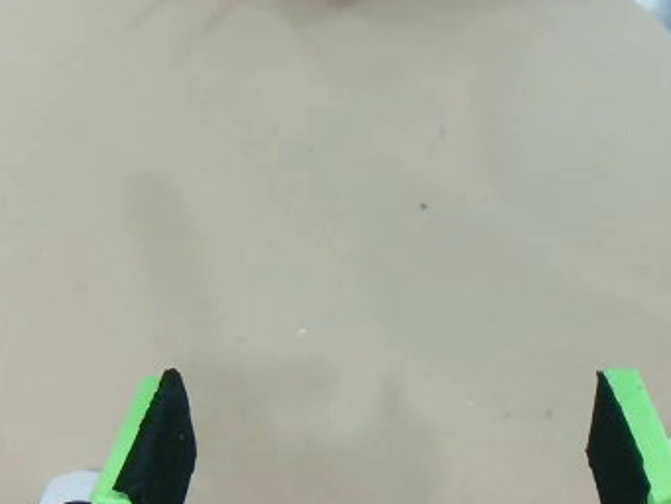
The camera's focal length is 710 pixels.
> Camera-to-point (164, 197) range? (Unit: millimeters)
431 mm from the camera.
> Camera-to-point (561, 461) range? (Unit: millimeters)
422 mm from the camera.
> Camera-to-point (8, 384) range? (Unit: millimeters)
396 mm from the camera.
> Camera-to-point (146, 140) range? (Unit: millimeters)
437 mm from the camera.
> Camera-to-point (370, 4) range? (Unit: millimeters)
476 mm from the camera.
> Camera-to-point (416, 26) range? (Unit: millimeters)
476 mm from the camera.
